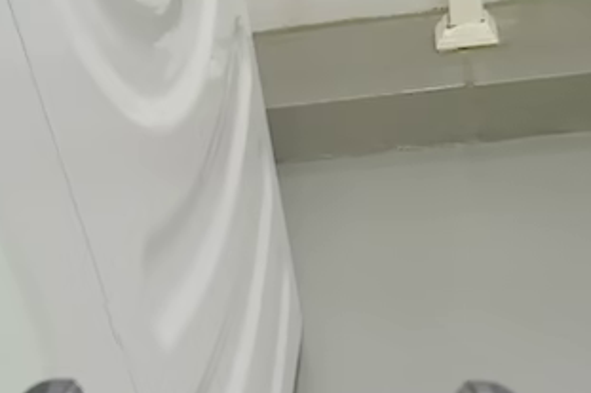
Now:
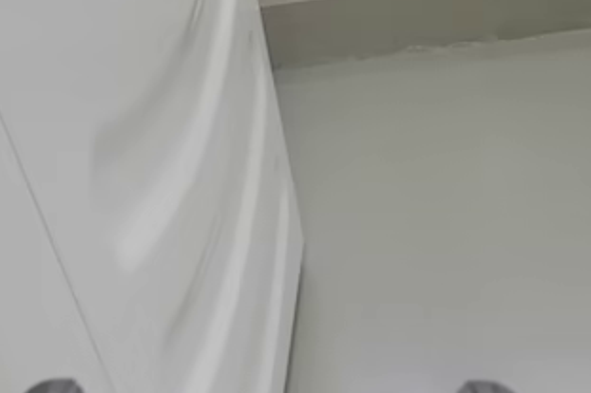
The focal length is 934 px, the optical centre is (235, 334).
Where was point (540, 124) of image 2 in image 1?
[517, 220]
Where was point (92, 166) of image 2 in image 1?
[142, 266]
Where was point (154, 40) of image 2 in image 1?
[187, 161]
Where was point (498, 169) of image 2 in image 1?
[479, 260]
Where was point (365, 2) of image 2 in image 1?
[360, 107]
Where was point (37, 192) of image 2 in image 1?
[105, 289]
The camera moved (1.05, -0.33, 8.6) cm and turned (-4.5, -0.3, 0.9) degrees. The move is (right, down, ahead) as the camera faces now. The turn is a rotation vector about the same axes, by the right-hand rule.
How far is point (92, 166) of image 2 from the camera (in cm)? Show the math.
In image 1: (142, 266)
Lens distortion: small
Without the rotation = (142, 266) rotated by (4.5, 0.3, -0.9) degrees = (144, 193)
Parallax in x = 144 - 92 = 52 px
Pixels from centre = 144 - 235 = -91 px
Depth = (focal length * move right - pixels from centre * move ahead) / parallax = (934 * 1.05 - (-91) * 8.6) / 52 = (980.7 - (-782.6)) / 52 = 1763.3 / 52 = 33.9 cm
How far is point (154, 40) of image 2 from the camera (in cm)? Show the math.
In image 1: (187, 161)
Lens distortion: small
Without the rotation = (187, 161) rotated by (4.5, 0.3, -0.9) degrees = (188, 85)
Parallax in y = 85 - 40 = 45 px
Pixels from centre = 85 - 334 = -249 px
Depth = (focal length * move down - pixels from centre * move ahead) / parallax = (934 * (-0.33) - (-249) * 8.6) / 45 = (-308.22 - (-2141.4)) / 45 = 1833.18 / 45 = 40.7 cm
